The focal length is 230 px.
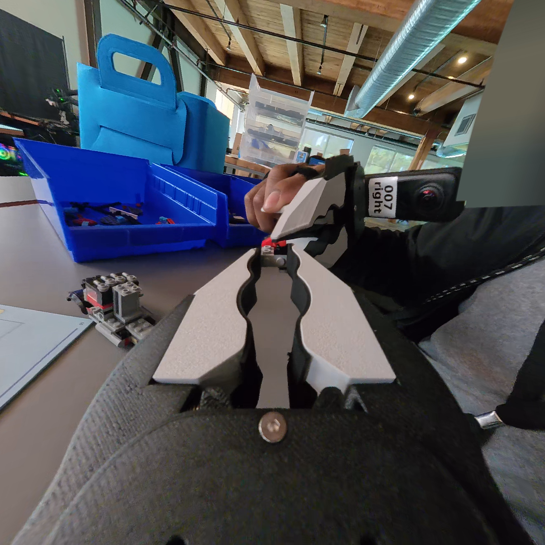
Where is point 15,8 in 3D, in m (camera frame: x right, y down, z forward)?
(-3.119, -3.198, 2.772)

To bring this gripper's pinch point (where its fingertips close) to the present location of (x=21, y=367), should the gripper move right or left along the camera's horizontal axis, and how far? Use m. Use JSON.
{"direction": "left", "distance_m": 0.180}

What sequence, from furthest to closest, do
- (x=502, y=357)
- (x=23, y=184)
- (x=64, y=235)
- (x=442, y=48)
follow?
1. (x=442, y=48)
2. (x=23, y=184)
3. (x=64, y=235)
4. (x=502, y=357)

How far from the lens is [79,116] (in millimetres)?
579

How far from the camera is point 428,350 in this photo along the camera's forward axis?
0.924ft

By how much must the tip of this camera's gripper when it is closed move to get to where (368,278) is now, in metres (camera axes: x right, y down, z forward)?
(0.148, 0.026, 0.201)

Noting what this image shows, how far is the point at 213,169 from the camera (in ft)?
2.440

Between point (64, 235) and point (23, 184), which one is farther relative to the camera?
point (23, 184)

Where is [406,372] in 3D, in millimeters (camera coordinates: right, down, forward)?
(38, 29, 65)

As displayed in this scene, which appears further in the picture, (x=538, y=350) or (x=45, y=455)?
(x=538, y=350)

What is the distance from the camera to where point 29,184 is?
0.496 metres

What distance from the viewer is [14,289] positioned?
0.227m

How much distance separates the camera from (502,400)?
0.172 m

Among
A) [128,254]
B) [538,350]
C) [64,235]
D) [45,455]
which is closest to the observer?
[45,455]

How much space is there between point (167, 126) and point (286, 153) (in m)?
1.300

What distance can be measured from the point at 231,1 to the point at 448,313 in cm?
623.4

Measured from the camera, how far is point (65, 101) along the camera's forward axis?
2676 mm

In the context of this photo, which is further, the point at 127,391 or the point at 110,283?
the point at 110,283

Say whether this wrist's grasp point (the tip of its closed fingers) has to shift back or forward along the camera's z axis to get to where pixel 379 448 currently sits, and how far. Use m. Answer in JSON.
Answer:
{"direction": "back", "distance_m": 0.105}

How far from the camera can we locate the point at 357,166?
20.5cm

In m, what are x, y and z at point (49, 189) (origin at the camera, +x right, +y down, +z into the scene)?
(-0.236, -0.088, 0.242)

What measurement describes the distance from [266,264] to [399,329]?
31.1 centimetres

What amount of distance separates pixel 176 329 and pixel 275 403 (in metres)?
0.147

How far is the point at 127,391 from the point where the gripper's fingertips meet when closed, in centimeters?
11.0

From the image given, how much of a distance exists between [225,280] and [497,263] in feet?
0.979

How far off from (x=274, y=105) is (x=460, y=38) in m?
2.996

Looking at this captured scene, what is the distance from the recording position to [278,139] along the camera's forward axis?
65.69 inches
